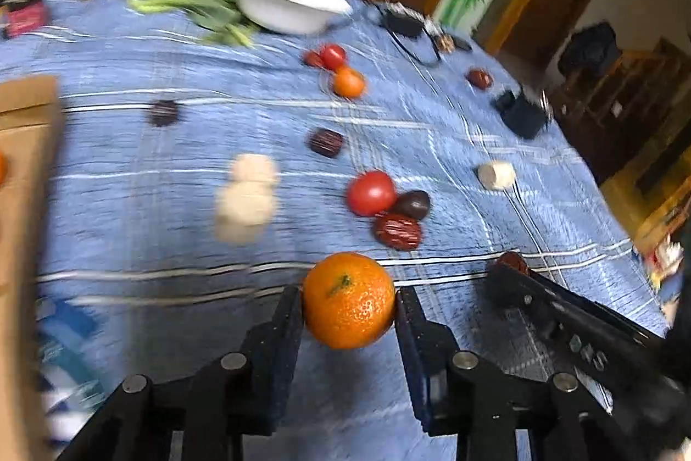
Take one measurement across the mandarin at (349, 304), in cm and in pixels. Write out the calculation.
True size ≈ 3.5 cm
Edge pixels: (349, 252), (349, 349)
Size in the image = 349 - 252 = 97 px
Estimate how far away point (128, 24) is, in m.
0.28
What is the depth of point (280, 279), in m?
0.17
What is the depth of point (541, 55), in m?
3.85
